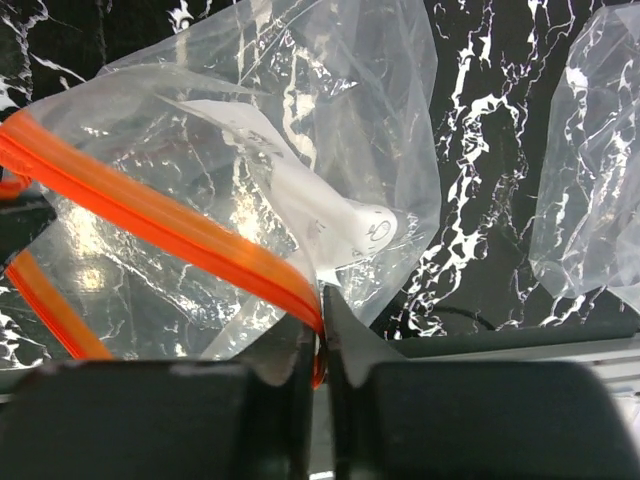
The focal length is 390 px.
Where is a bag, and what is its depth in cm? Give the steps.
Pixel: (585, 242)
Edge pixels: (585, 27), (585, 292)
Span in the image = 292 - 27 = 265 px
Physical span ≈ 23.2 cm
Distance from the camera = focal length · physical span / span in the image = 390 · 23.2 / 265 = 34.1 cm
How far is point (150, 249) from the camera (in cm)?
27.7
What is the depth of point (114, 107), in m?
0.237
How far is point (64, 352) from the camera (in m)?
0.291
